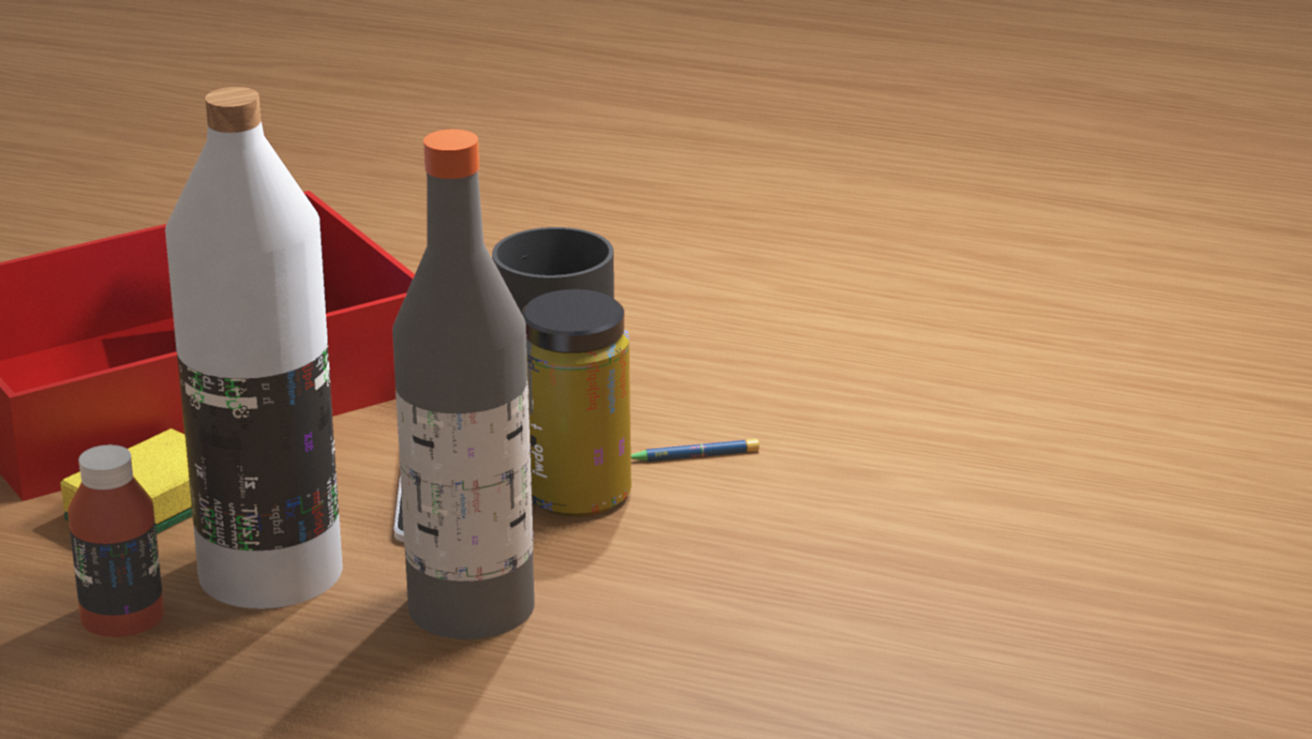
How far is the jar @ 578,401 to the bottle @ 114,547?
Close to 30 centimetres.
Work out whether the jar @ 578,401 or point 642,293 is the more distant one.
The more distant is point 642,293.
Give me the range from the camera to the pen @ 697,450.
Somewhere near 186 centimetres.
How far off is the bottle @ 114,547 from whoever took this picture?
It's roughly 165 centimetres from the lens.
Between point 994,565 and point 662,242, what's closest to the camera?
The nearer one is point 994,565.
